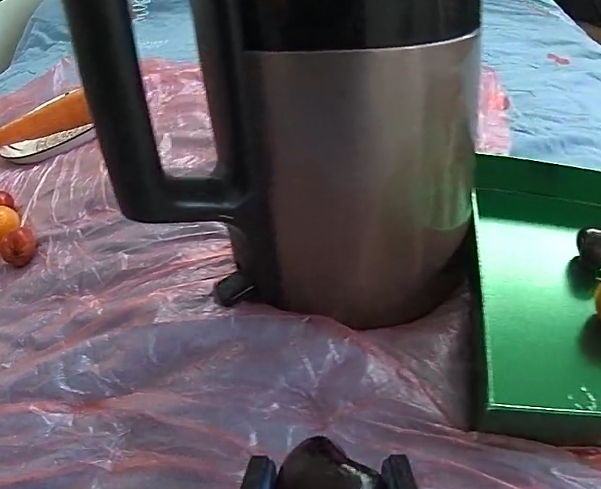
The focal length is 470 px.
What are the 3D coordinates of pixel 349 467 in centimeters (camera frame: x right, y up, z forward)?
(1.1, -5.1, 9.9)

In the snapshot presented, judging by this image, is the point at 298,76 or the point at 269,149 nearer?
the point at 298,76

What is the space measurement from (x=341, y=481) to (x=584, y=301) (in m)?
0.228

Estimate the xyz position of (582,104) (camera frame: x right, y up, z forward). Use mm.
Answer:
(333, 189, 486)

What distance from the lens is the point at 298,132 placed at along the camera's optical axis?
0.199 metres

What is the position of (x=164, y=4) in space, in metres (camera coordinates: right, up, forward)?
(-0.350, 0.636, 1.079)

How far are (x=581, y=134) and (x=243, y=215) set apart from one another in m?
0.372

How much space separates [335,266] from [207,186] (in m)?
0.076

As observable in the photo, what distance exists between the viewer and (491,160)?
0.332 meters

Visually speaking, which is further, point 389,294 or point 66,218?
point 66,218

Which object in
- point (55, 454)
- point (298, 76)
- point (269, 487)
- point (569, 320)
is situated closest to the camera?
point (269, 487)

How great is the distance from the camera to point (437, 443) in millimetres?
188

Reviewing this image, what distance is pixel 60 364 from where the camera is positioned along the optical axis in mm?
253

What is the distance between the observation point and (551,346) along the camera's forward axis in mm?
230

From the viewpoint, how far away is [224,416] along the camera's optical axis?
214 mm

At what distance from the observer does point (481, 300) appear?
0.223 metres

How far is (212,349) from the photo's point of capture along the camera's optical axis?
24.5cm

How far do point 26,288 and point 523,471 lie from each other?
1.141 feet

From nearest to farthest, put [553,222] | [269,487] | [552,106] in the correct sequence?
[269,487] → [553,222] → [552,106]

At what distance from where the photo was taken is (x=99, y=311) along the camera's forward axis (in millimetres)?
283

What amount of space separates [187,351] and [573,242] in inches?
10.44

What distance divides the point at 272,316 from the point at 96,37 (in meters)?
0.168

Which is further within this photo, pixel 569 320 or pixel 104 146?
pixel 569 320
